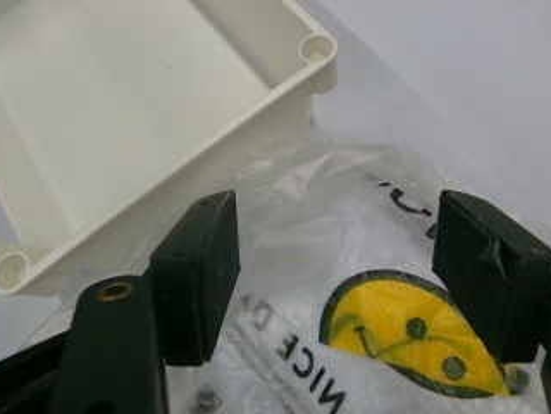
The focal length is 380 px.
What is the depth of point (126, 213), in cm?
17.0
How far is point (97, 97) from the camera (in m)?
0.286
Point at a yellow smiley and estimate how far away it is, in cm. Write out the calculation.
Position in the image: (393, 321)
Edges: (333, 293), (501, 367)
Size in the image = √((501 − 333)² + (367 − 293)²) = 184 px
Real size ≈ 9.9 cm
Distance from the camera = focal length × real size ÷ size in the image = 380 × 9.9 ÷ 184 = 20.4 cm
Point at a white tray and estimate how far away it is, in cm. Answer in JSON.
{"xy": [119, 95], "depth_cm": 28.4}
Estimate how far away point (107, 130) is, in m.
0.276
